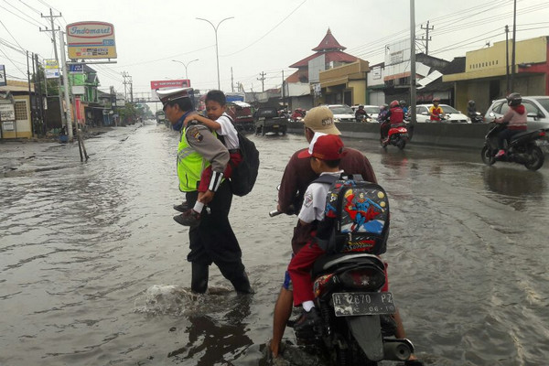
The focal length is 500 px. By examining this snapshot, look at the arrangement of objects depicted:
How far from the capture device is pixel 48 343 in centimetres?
357

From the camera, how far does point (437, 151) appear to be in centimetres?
1625

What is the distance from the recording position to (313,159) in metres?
2.97

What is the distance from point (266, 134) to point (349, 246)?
95.9 ft

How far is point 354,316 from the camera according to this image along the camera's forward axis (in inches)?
102

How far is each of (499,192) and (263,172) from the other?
5739 millimetres

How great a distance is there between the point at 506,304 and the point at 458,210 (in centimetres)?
342

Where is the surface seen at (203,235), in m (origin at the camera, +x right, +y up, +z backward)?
(-0.55, -0.41, -3.93)

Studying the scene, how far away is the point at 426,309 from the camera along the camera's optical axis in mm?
3863

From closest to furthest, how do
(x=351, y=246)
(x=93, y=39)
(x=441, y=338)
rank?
(x=351, y=246)
(x=441, y=338)
(x=93, y=39)

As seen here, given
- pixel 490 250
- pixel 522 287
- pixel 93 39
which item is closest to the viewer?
pixel 522 287

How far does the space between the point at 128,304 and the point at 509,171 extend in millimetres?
9128

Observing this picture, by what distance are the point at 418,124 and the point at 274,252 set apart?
15420mm

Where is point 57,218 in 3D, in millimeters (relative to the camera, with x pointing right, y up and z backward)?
(-3396, -550, -7887)

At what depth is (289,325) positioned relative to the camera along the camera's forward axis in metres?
3.16

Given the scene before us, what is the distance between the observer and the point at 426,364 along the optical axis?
10.0 feet

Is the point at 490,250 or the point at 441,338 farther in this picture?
the point at 490,250

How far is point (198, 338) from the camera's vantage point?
3.60m

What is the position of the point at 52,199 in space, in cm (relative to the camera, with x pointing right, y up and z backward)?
(-423, -32, -962)

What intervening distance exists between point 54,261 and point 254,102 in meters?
52.7

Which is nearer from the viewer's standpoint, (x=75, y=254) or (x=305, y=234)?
(x=305, y=234)

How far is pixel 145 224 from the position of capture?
23.8 ft

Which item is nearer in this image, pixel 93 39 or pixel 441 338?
pixel 441 338
